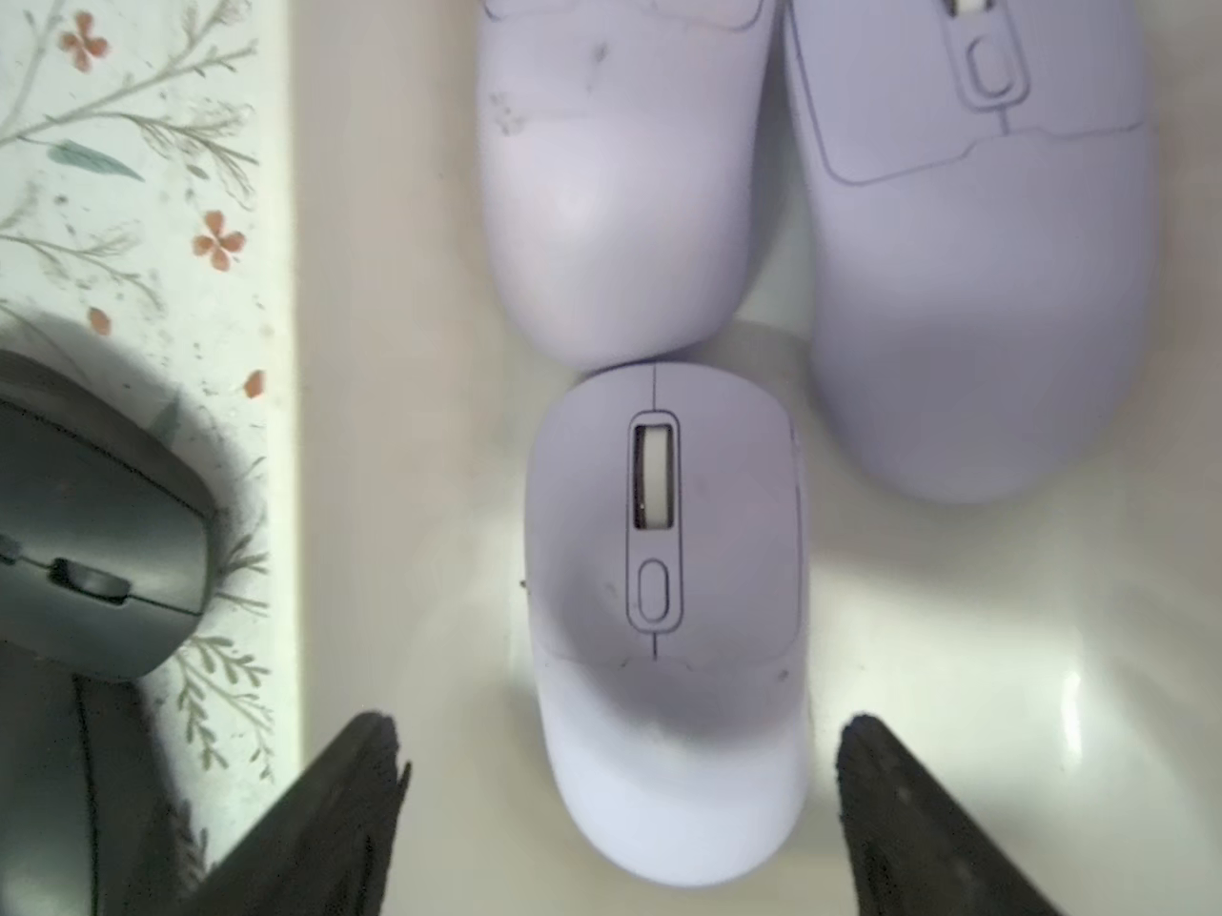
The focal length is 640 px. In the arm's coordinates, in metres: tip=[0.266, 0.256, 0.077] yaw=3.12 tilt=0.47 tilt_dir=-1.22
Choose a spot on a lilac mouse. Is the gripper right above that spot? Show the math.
Lilac mouse: pixel (666, 537)
Where the gripper would land: (641, 690)
Gap right in the image ≈ 0.003 m
Gap up in the image ≈ 0.026 m
Image right, in the arm's axes = (cos(yaw), sin(yaw)) = (cos(3.12), sin(3.12)) = (-1.000, 0.022)
Image up, in the arm's axes = (-sin(yaw), cos(yaw)) = (-0.022, -1.000)
Move = gap right × image right + gap up × image up = 0.003 × (-1.000, 0.022) + 0.026 × (-0.022, -1.000) = (-0.004, -0.026) m
New position = tip + move = (0.266, 0.256) + (-0.004, -0.026) = (0.262, 0.230) m
Length of the move = √((-0.004)² + (-0.026)²) = 0.026 m
Lined up (within 0.02 m)? 0.026 ≥ 0.02, so no
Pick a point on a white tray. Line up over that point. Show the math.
White tray: pixel (1143, 676)
Where the gripper would land: (641, 690)
Gap right in the image ≈ 0.105 m
Gap up in the image ≈ -0.008 m (as if seen from straight overhead; perspective puts the point's pixel above the landing spot)
Image right, in the arm's axes = (cos(yaw), sin(yaw)) = (cos(3.12), sin(3.12)) = (-1.000, 0.022)
Image up, in the arm's axes = (-sin(yaw), cos(yaw)) = (-0.022, -1.000)
Move = gap right × image right + gap up × image up = 0.105 × (-1.000, 0.022) + (-0.008) × (-0.022, -1.000) = (-0.105, 0.010) m
New position = tip + move = (0.266, 0.256) + (-0.105, 0.010) = (0.161, 0.266) m
Length of the move = √((-0.105)² + 0.010²) = 0.105 m
Lined up to begin with (within 0.02 m)? 0.105 ≥ 0.02, so no
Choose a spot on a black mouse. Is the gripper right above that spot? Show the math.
Black mouse: pixel (37, 517)
Where the gripper would land: (641, 690)
Gap right in the image ≈ -0.148 m
Gap up in the image ≈ 0.020 m
Image right, in the arm's axes = (cos(yaw), sin(yaw)) = (cos(3.12), sin(3.12)) = (-1.000, 0.022)
Image up, in the arm's axes = (-sin(yaw), cos(yaw)) = (-0.022, -1.000)
Move = gap right × image right + gap up × image up = -0.148 × (-1.000, 0.022) + 0.020 × (-0.022, -1.000) = (0.148, -0.023) m
New position = tip + move = (0.266, 0.256) + (0.148, -0.023) = (0.414, 0.233) m
Length of the move = √(0.148² + (-0.023)²) = 0.150 m
Lined up (within 0.02 m)? 0.150 ≥ 0.02, so no
